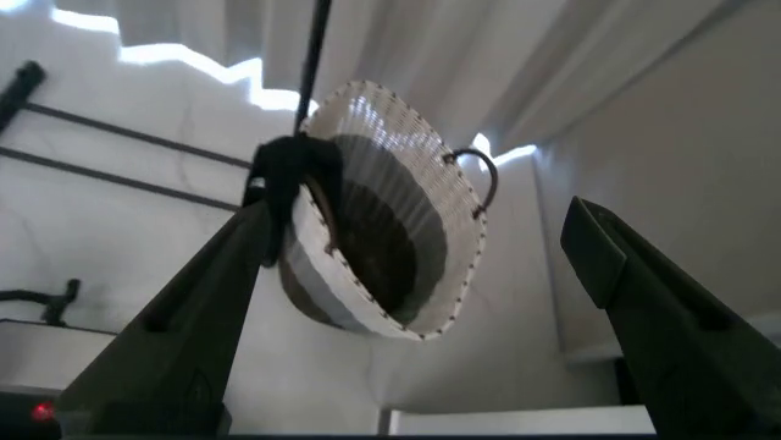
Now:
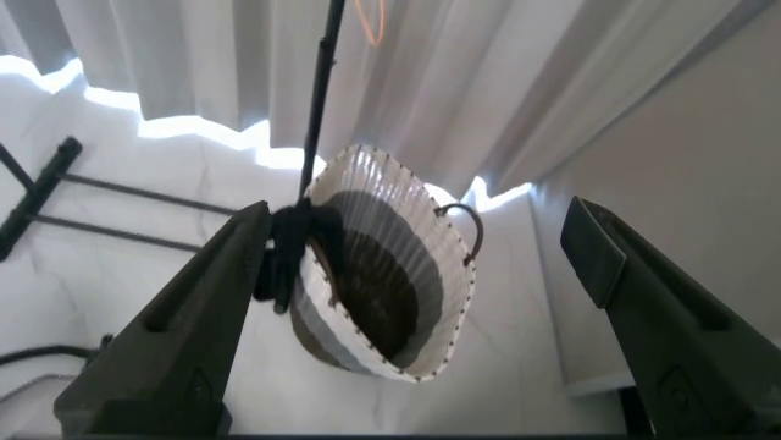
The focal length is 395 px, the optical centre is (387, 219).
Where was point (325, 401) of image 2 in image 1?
[313, 360]
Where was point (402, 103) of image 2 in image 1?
[408, 44]
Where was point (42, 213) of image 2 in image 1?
[2, 145]
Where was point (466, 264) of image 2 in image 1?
[476, 217]
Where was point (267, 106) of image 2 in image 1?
[260, 43]
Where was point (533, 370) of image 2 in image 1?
[530, 337]
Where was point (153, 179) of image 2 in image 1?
[129, 115]
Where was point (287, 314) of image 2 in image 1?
[275, 267]
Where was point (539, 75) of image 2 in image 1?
[562, 18]
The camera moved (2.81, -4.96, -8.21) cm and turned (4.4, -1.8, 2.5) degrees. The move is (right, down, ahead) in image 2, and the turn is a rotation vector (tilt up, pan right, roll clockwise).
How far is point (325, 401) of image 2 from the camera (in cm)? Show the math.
In image 1: (313, 360)
Lens distortion: small
Without the rotation = (313, 360) rotated by (-4.4, 1.8, -2.5) degrees = (331, 397)
Parallax in x = 331 - 325 = 6 px, too small to triangulate
Depth by eye ≈ 102.8 cm
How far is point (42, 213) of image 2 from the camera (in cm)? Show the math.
In image 1: (2, 145)
Lens distortion: too large to triangulate
Depth by eye ≈ 105.7 cm
